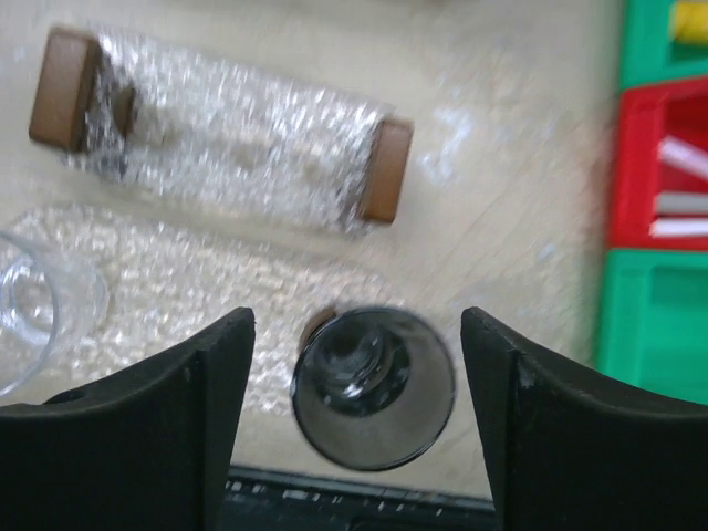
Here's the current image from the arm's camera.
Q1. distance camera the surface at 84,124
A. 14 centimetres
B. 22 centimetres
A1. B

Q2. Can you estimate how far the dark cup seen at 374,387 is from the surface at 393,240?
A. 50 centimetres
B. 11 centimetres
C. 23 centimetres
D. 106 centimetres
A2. B

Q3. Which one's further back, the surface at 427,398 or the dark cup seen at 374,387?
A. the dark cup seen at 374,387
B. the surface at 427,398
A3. A

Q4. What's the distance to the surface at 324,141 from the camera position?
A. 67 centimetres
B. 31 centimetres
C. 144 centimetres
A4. B

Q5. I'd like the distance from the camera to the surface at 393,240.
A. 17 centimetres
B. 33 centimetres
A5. B

